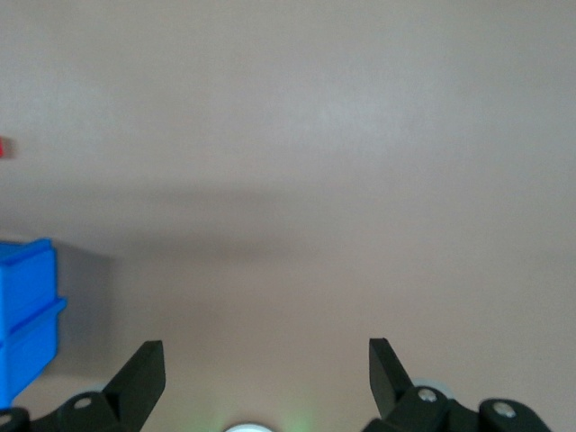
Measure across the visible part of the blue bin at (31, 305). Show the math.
Actual span ~ 24.3 cm
Edge pixels: (32, 242), (32, 380)
Span in the image = 380 - 242 = 138 px
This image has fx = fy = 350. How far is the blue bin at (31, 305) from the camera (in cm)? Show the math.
Depth = focal length * actual span / span in the image = 350 * 24.3 / 138 = 61.6 cm
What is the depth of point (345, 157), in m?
0.61
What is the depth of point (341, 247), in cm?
64.3
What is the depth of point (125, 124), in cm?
59.9
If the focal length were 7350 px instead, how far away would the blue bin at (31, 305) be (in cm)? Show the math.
Depth = focal length * actual span / span in the image = 7350 * 24.3 / 138 = 1294.2 cm
